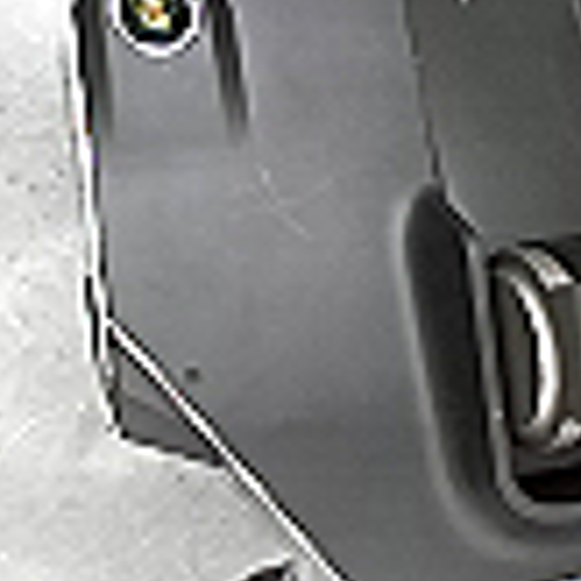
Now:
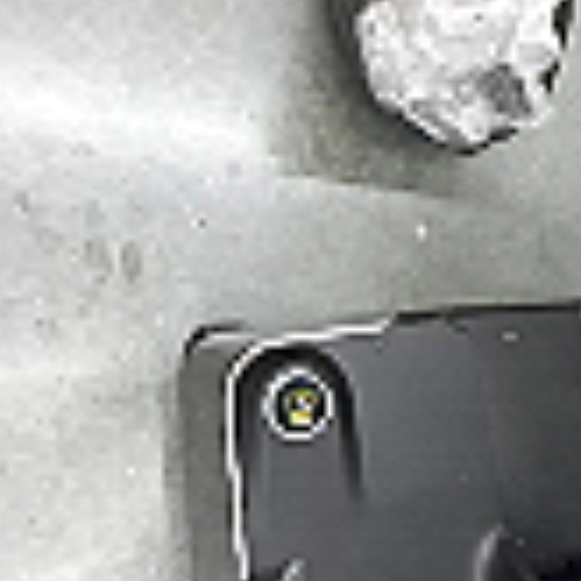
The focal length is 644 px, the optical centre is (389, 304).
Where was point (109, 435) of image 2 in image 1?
[29, 173]
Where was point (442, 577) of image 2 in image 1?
[351, 228]
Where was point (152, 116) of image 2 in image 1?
out of view
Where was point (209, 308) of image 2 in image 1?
hidden
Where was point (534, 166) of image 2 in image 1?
out of view
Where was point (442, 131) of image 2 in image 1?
out of view
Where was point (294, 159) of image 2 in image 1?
out of view
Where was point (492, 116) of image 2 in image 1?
out of view
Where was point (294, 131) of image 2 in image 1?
out of view
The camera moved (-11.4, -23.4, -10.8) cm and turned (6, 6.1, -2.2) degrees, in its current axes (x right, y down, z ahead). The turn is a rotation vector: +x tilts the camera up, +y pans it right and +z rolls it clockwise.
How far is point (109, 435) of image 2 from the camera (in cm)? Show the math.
Same point in image 1: (29, 173)
Lens distortion: small
With the camera's turn undone = (29, 173) rotated by (-6, -6.1, 2.2) degrees = (-55, 220)
Shift in y = 220 - 435 = -215 px
Pixels from centre = 220 - 304 = -84 px
Depth = (focal length · move down - pixels from centre · move ahead) / shift = (644 · (-23.4) - (-84) · (-10.8)) / (-215) = (-15069.6 - 907.2) / (-215) = -15976.8 / (-215) = 74.3 cm
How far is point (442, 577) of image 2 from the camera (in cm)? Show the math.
Same point in image 1: (351, 228)
Lens distortion: small
With the camera's turn undone = (351, 228) rotated by (-6, -6.1, 2.2) degrees = (284, 293)
Shift in y = 293 - 577 = -284 px
Pixels from centre = 293 - 304 = -11 px
Depth = (focal length · move down - pixels from centre · move ahead) / shift = (644 · (-23.4) - (-11) · (-10.8)) / (-284) = (-15069.6 - 118.8) / (-284) = -15188.4 / (-284) = 53.5 cm
